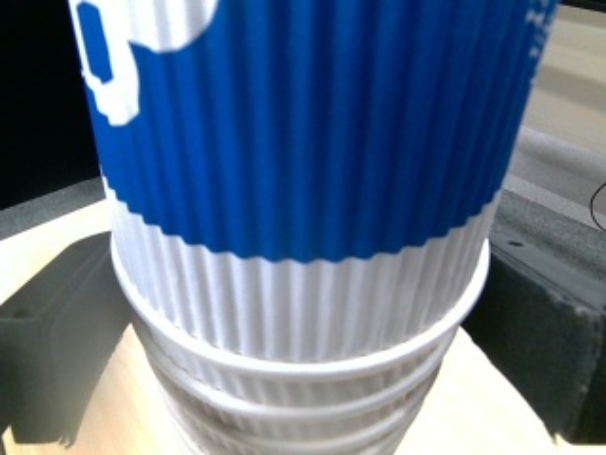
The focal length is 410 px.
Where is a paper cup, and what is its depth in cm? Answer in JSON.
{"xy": [305, 120], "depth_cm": 4.1}
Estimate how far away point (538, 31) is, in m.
0.044
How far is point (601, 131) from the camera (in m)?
1.308
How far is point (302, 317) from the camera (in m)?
0.054
